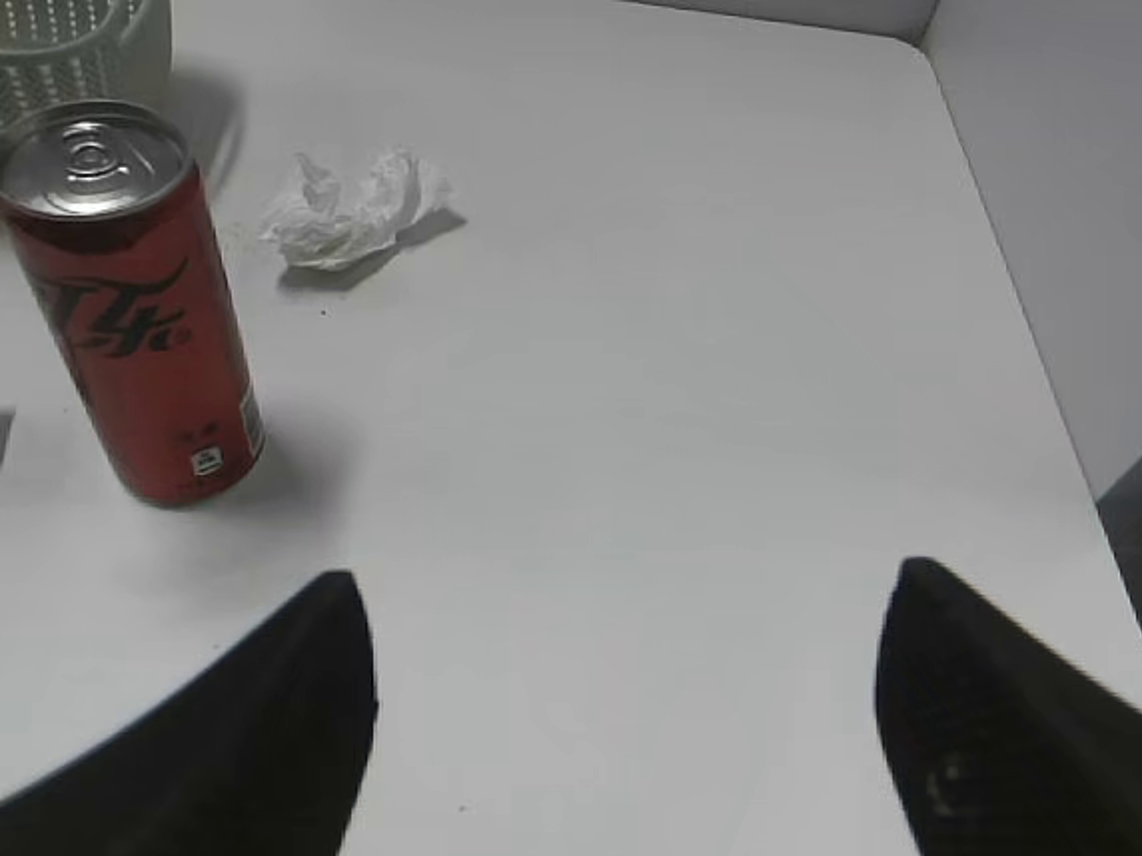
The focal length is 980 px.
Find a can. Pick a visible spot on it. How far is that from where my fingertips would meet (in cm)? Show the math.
Where the fingertips would meet: at (633, 648), depth ~ 12.1 cm
Can: at (104, 208), depth ~ 26.9 cm
Forward = object depth - fingertip depth = 26.9 - 12.1 = 14.8 cm
Right of the fingertips ~ -14.5 cm
Down from the fingertips ~ -8.9 cm
Straight-line distance = sqrt(forward**2 + right**2 + down**2) = sqrt(14.8**2 + (-14.5)**2 + (-8.9)**2) = 22.5 cm
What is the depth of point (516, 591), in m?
0.367
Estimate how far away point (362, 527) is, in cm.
37.5
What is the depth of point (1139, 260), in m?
0.406
